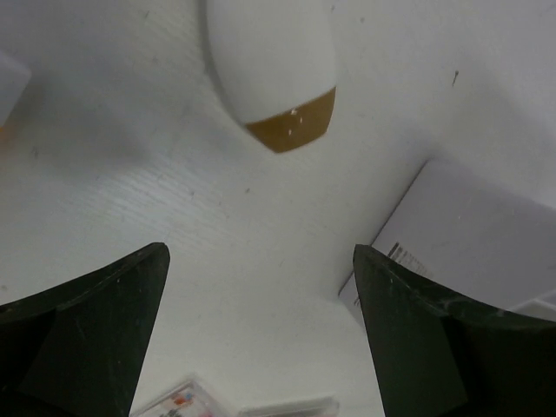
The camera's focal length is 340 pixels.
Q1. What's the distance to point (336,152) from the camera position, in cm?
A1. around 22.3 cm

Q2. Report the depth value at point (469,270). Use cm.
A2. around 21.0 cm

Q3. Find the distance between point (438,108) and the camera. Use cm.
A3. around 23.5 cm

